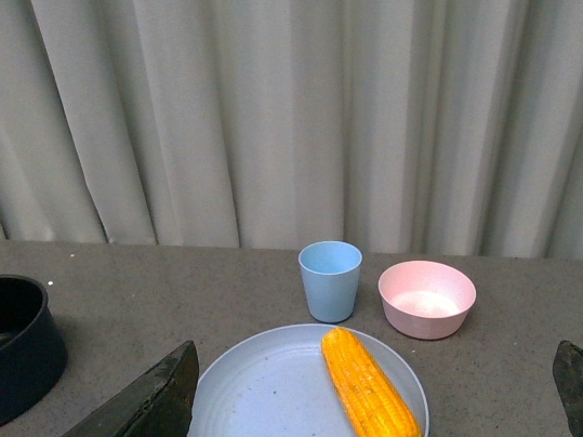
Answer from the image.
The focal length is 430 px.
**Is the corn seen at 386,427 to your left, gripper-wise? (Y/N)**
N

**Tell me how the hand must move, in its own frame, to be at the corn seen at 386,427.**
right by 3.6 cm, down by 23.4 cm, forward by 16.2 cm

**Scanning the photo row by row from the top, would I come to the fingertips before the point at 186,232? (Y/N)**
N

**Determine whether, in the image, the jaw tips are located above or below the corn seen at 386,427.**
above

